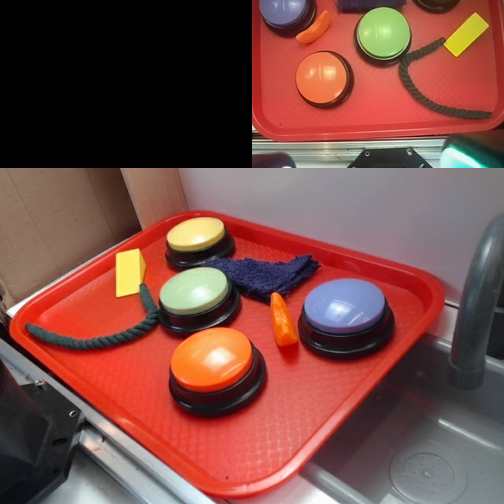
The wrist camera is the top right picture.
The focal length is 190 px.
The flat yellow wedge block seen at (x=466, y=34) width? Give it in centimetres. -> 3.2 centimetres.
Longest side of the flat yellow wedge block seen at (x=466, y=34) — how long? Give it in centimetres. -> 6.8 centimetres.
the round pale green dome button seen at (x=382, y=32), width
Give it in centimetres. -> 8.1 centimetres.
